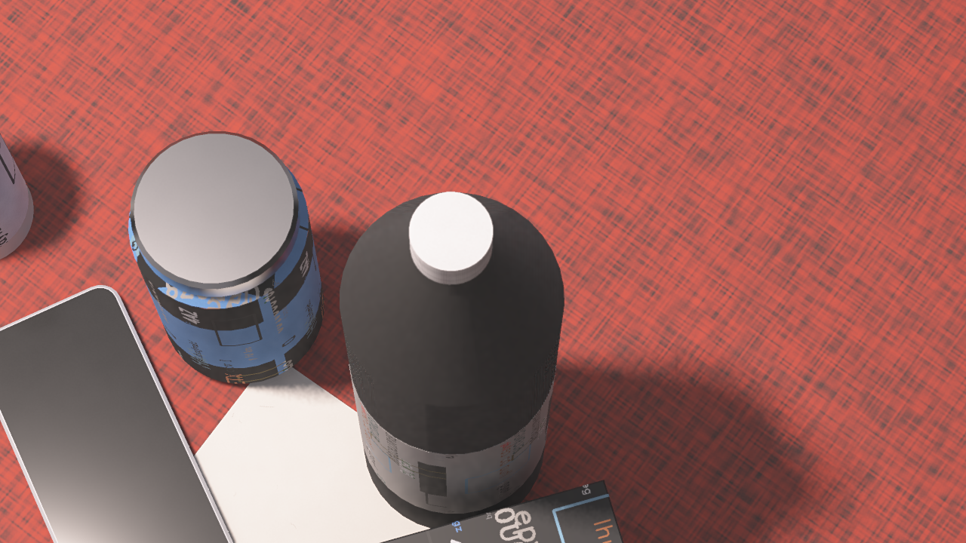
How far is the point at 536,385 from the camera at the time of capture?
0.917 metres

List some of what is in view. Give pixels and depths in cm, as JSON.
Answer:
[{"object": "jar", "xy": [228, 256], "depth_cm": 99.2}]

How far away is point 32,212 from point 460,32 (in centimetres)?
23.7

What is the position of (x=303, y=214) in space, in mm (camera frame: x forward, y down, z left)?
(1017, -25, 80)

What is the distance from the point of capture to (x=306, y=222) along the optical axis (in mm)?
1018

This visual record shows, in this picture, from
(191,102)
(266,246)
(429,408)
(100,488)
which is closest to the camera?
(429,408)

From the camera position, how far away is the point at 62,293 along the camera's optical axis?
114.3cm

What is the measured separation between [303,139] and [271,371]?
13.0 centimetres

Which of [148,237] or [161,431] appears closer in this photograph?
[148,237]

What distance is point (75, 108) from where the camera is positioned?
1174 mm

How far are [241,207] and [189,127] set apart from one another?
7.24 inches

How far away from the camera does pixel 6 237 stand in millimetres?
1131

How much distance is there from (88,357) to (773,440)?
0.336 m

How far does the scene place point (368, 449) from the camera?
1.046 metres

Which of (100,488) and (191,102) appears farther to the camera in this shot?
(191,102)

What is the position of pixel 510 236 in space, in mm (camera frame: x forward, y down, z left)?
(872, -13, -10)

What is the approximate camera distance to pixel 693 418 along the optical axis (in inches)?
44.31

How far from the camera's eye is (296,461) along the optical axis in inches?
43.93
